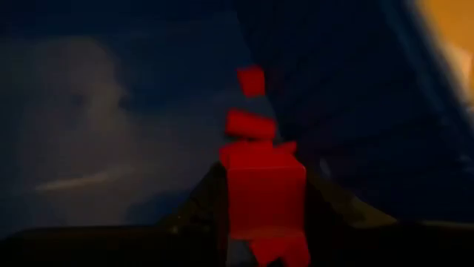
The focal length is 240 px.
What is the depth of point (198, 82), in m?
0.321
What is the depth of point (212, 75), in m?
0.329
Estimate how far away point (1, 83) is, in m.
0.255
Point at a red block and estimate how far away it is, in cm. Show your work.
Location: (247, 125)
Opposite edges: (227, 121), (276, 128)
Apparent size = √((276 - 227)² + (128 - 121)²) = 49 px
Real size ≈ 6.4 cm
Distance from the camera = focal length × real size / apparent size = 240 × 6.4 / 49 = 31.3 cm
